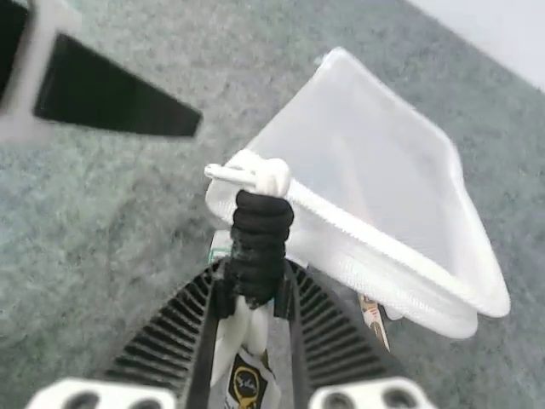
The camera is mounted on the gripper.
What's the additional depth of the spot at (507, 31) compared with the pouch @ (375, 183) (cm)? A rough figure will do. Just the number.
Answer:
9
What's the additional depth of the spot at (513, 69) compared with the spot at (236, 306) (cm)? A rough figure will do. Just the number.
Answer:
26
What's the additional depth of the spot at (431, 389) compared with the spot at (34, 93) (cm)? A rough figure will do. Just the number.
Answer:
12
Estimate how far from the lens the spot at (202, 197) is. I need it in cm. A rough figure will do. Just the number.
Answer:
26
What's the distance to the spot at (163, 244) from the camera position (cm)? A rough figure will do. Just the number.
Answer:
24
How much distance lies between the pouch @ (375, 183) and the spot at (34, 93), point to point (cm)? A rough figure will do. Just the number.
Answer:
22
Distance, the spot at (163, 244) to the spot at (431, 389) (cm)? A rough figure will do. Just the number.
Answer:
18
